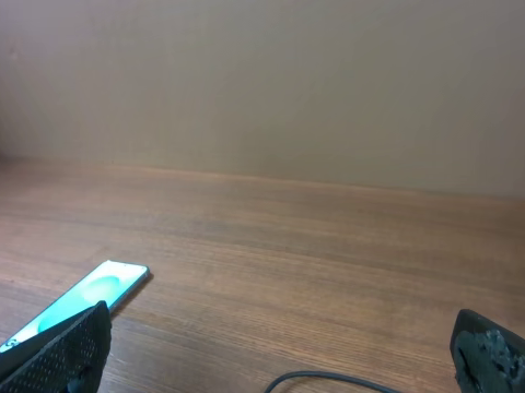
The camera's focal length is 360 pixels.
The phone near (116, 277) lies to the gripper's left.
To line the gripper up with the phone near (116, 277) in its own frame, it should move 19.2 centimetres to the left and 18.3 centimetres down.
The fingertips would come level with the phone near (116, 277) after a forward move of 25.6 centimetres.
